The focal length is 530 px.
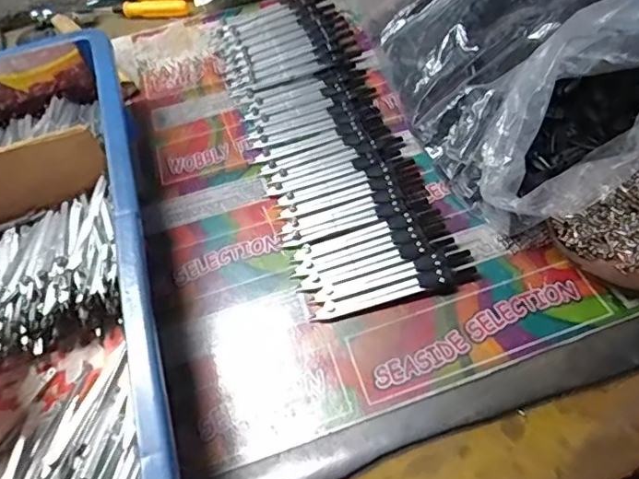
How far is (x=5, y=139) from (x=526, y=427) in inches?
17.54

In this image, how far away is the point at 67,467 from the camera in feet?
1.00

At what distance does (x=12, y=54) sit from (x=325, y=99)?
25.5cm

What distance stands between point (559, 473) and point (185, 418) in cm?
22.0

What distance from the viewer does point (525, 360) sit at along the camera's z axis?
32.2cm

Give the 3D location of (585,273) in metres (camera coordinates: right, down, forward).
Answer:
(0.179, 0.023, 0.343)

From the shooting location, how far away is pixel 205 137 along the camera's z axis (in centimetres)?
47.7

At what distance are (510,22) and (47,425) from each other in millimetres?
442

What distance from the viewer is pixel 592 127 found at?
16.09 inches

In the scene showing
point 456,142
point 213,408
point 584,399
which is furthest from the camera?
point 456,142

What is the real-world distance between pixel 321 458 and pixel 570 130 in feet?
1.03

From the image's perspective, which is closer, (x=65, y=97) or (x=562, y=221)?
(x=562, y=221)

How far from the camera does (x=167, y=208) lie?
1.418ft

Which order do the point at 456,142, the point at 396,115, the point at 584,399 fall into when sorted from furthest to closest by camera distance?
the point at 396,115, the point at 456,142, the point at 584,399

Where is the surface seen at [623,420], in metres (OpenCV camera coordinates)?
(0.175, 0.104, 0.294)

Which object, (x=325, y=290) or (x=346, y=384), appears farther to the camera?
(x=325, y=290)

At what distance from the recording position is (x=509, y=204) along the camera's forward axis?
344 millimetres

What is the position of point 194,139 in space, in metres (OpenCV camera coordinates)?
(-0.111, -0.089, 0.477)

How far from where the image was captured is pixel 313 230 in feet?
1.30

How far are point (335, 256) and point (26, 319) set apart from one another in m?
0.20

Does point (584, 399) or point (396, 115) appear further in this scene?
point (396, 115)

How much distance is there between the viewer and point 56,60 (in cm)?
45.1

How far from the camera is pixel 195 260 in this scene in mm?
399
